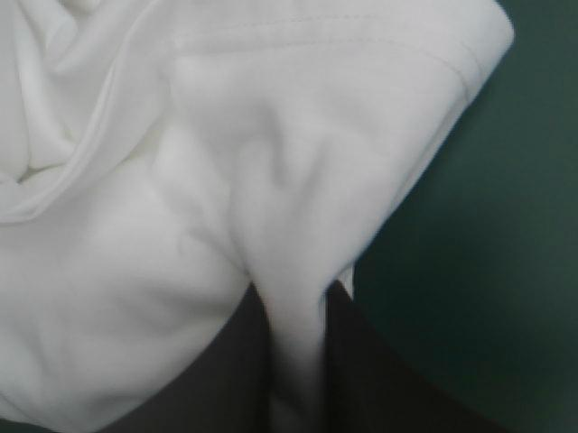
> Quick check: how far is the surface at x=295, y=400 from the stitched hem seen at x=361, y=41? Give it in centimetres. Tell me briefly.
Roughly 10.1 cm in a straight line.
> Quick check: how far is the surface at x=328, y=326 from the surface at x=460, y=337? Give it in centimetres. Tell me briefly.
Roughly 6.9 cm in a straight line.
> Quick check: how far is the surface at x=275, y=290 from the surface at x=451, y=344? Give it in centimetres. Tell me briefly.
Roughly 7.1 cm in a straight line.
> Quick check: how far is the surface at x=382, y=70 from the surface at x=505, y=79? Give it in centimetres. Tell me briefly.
Roughly 4.4 cm in a straight line.
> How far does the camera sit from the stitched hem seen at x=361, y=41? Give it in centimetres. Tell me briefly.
13.5 cm from the camera.
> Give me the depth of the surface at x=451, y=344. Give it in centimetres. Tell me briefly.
Estimated at 14.4 cm.
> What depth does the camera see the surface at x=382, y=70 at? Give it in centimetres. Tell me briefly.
12.9 cm, roughly.
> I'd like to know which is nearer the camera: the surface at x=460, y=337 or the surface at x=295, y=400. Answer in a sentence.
The surface at x=295, y=400 is closer.
